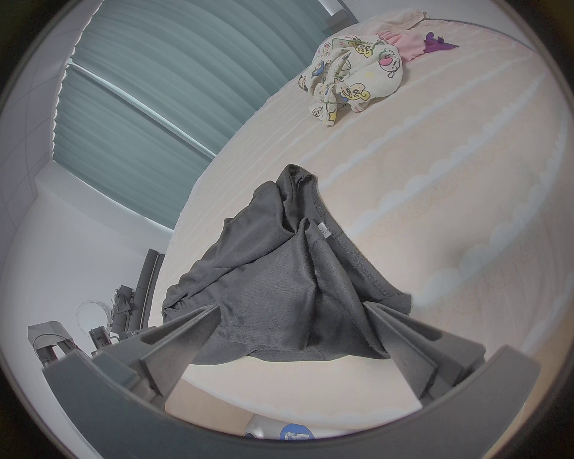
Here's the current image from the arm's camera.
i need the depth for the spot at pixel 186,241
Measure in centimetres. Its depth is about 55.8 centimetres.
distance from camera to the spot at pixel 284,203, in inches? About 7.1 inches from the camera.
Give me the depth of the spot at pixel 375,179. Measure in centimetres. That's 13.8 centimetres.
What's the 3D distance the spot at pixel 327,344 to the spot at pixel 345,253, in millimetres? About 74 millimetres apart.
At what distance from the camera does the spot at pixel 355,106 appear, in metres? Around 0.186 metres.
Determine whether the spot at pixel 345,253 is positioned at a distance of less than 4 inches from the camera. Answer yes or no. No
